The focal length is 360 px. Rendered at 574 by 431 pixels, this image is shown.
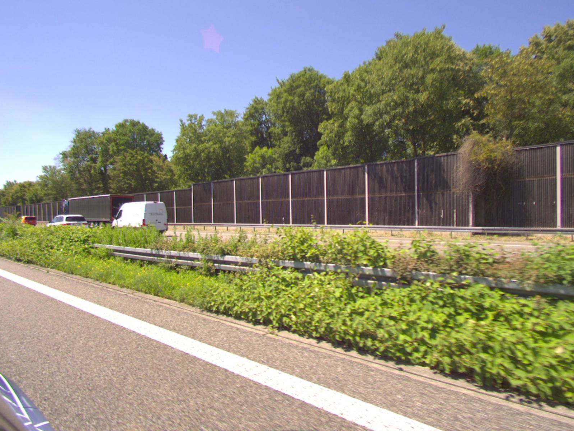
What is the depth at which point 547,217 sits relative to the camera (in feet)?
67.6

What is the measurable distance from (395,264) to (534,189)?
2107 cm

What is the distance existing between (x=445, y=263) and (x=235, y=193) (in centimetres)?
3479

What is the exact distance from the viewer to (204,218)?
42.2 meters

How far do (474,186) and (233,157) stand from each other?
98.9 ft

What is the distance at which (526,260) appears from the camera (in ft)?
14.4

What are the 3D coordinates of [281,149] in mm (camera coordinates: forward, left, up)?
(55145, 792, 9838)

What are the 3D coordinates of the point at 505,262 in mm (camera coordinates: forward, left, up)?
(4402, -2731, -563)

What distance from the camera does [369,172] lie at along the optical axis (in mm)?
27690

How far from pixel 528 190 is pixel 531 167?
1343 millimetres

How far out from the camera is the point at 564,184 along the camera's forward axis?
19930mm

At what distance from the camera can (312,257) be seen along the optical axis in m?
5.95

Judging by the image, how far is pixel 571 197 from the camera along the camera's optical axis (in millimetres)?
19714

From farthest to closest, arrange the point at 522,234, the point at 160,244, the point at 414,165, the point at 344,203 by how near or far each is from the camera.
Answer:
the point at 344,203
the point at 414,165
the point at 522,234
the point at 160,244

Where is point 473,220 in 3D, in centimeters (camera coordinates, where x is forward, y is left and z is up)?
(2210, -1165, -32)

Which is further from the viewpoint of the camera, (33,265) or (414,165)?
(414,165)

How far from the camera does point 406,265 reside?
4716 millimetres

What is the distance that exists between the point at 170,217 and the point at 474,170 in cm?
1965

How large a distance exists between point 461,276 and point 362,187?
79.7 feet

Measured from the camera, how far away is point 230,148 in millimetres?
40611

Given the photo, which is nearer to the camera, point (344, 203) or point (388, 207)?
point (388, 207)

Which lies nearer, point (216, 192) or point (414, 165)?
point (414, 165)

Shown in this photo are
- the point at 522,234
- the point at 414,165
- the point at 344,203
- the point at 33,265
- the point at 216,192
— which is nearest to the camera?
the point at 33,265
